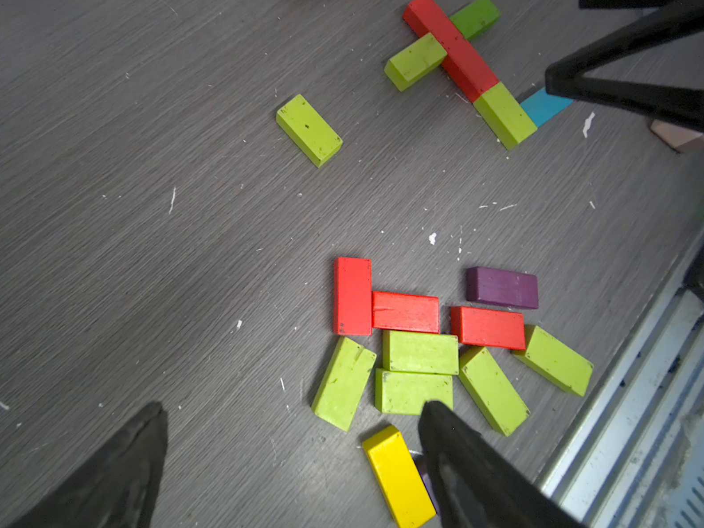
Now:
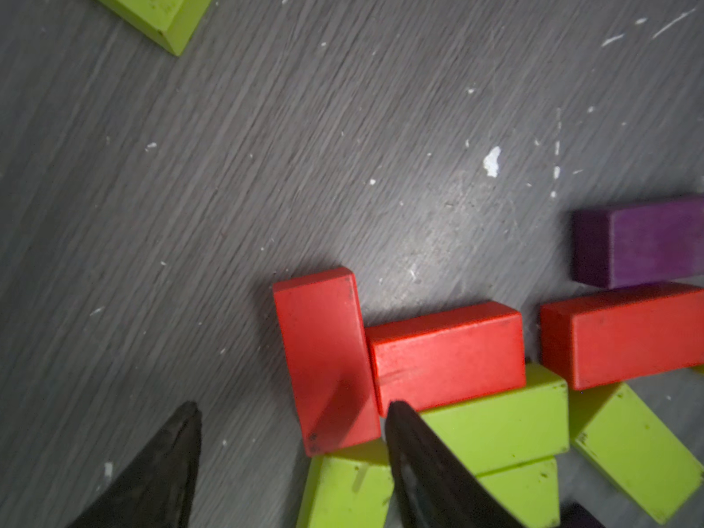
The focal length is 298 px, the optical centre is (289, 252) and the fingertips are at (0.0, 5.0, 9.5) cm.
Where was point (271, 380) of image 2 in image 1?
[323, 303]
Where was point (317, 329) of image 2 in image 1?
[352, 277]
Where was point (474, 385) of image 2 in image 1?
[416, 325]
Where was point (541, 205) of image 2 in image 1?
[452, 262]
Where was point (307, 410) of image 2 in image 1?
[342, 312]
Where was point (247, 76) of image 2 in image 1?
[341, 181]
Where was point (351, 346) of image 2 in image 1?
[365, 290]
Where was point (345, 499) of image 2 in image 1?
[350, 362]
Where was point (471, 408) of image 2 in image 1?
[414, 336]
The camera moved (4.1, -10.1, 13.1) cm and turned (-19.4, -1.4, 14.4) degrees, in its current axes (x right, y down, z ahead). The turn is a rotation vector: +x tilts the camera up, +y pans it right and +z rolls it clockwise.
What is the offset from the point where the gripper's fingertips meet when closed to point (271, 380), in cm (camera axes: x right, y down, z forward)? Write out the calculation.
Match in image 1: (323, 303)
Lens distortion: small
Corrected for the turn = (323, 303) rotated by (19.4, 1.4, -14.4) degrees = (330, 191)
Parallax in y = 191 - 380 = -189 px
Pixels from centre = 191 - 252 = -61 px
Depth = (focal length * move down - pixels from centre * move ahead) / parallax = (298 * (-10.1) - (-61) * 13.1) / (-189) = (-3009.8 - (-799.1)) / (-189) = -2210.7 / (-189) = 11.7 cm
Right of the camera: about -0.7 cm
Down from the camera: about 4.7 cm
Offset = (right, down, depth) - fingertips = (-0.7, 4.7, 11.7) - (0.0, 5.0, 9.5) = (-0.7, -0.3, 2.2) cm
If I closed now, would that point be between the fingertips? no
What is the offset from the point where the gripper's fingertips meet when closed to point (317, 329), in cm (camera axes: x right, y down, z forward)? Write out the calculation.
Match in image 1: (352, 277)
Lens distortion: small
Corrected for the turn = (352, 277) rotated by (19.4, 1.4, -14.4) degrees = (354, 157)
Parallax in y = 157 - 329 = -172 px
Pixels from centre = 157 - 252 = -95 px
Depth = (focal length * move down - pixels from centre * move ahead) / parallax = (298 * (-10.1) - (-95) * 13.1) / (-172) = (-3009.8 - (-1244.5)) / (-172) = -1765.3 / (-172) = 10.3 cm
Right of the camera: about 1.0 cm
Down from the camera: about 2.5 cm
Offset = (right, down, depth) - fingertips = (1.0, 2.5, 10.3) - (0.0, 5.0, 9.5) = (1.0, -2.5, 0.8) cm
If I closed now, would that point be between the fingertips? no
